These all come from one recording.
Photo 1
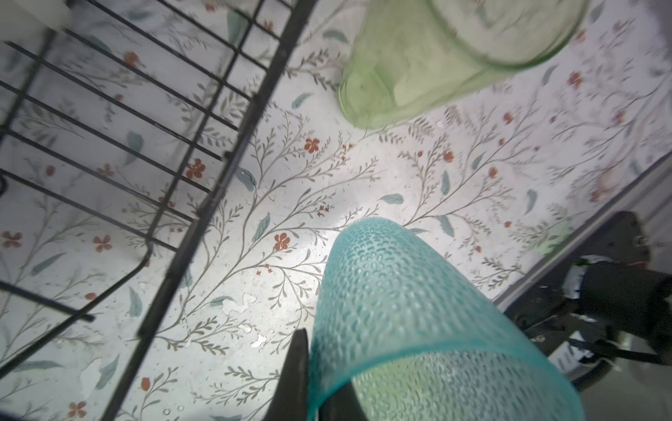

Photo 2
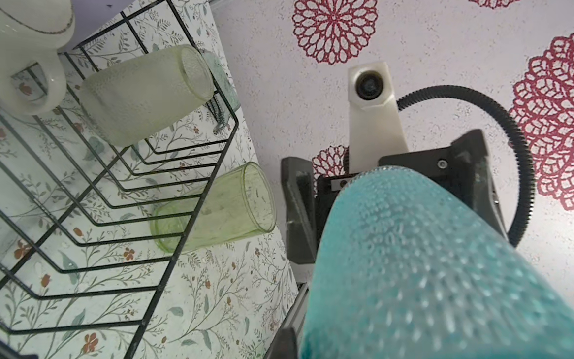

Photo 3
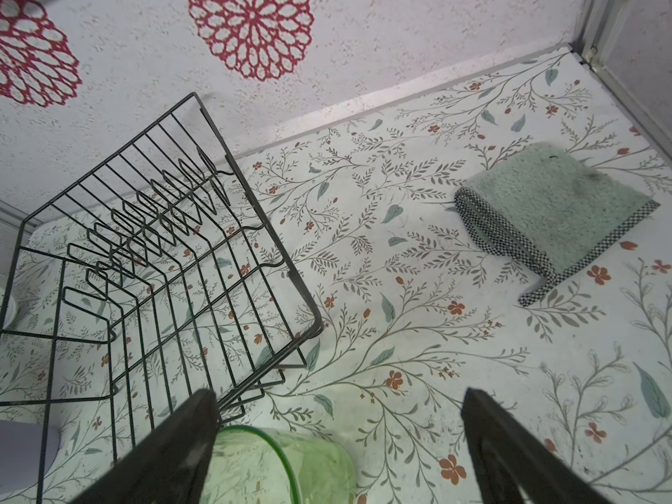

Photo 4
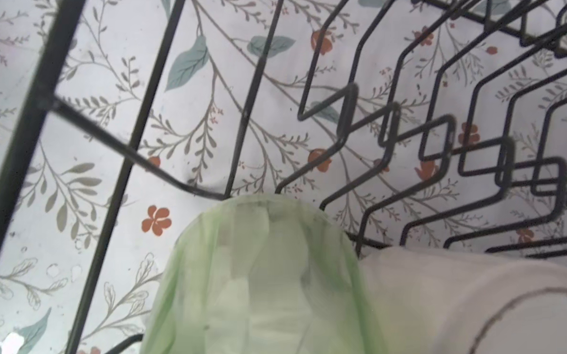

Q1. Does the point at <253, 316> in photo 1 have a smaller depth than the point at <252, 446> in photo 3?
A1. nope

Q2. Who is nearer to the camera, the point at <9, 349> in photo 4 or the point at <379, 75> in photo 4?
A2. point at <9, 349> in photo 4

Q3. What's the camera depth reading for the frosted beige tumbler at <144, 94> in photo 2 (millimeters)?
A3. 330

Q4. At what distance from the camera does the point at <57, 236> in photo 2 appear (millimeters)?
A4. 318

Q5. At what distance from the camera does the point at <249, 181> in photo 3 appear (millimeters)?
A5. 490

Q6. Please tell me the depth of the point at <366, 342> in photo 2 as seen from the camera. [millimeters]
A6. 66

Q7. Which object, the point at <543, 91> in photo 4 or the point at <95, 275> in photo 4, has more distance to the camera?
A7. point at <543, 91> in photo 4

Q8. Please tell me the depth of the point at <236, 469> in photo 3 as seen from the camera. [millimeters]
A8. 151

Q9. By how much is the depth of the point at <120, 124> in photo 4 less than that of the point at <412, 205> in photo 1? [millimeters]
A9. 53

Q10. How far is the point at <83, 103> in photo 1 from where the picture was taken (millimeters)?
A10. 187

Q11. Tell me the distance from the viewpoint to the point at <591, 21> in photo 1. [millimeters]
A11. 265

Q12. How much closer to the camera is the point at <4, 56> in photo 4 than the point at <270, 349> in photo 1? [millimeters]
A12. 43

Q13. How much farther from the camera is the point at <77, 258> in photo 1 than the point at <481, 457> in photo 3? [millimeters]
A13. 108

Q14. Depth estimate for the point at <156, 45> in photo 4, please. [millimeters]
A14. 198

